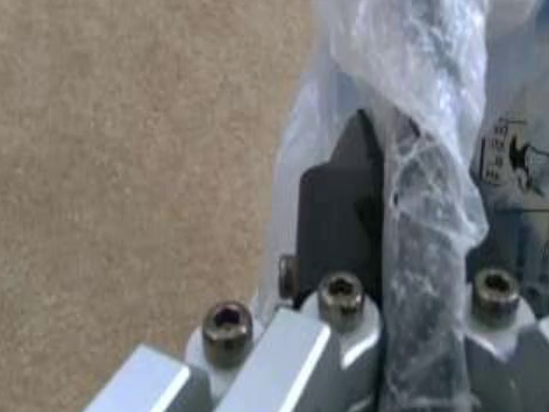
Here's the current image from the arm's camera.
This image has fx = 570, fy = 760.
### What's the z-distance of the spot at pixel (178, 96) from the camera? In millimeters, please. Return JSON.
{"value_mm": 558}

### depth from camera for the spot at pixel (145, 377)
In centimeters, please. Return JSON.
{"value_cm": 8.6}

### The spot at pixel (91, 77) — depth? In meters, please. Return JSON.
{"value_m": 0.541}

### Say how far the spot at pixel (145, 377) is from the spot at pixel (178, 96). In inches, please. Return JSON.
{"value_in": 19.2}

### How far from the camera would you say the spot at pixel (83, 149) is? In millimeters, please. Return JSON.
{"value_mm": 517}

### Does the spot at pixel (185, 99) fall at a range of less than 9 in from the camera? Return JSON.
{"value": false}

